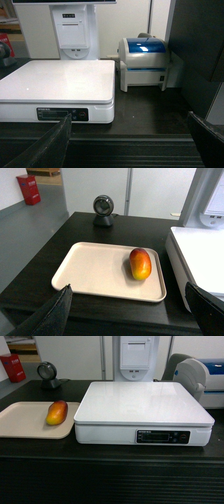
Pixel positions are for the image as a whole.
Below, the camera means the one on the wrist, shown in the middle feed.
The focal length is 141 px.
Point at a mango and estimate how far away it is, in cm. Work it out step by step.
Location: (140, 263)
Edge pixels: (130, 265), (150, 261)
Span in pixels = sqrt((150 - 130)^2 + (265 - 261)^2) = 20 px
Real span ≈ 5.8 cm
Depth = focal length * real span / span in pixels = 141 * 5.8 / 20 = 40.9 cm
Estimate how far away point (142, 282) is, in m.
0.393
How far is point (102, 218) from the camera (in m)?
0.646
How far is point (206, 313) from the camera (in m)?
0.080
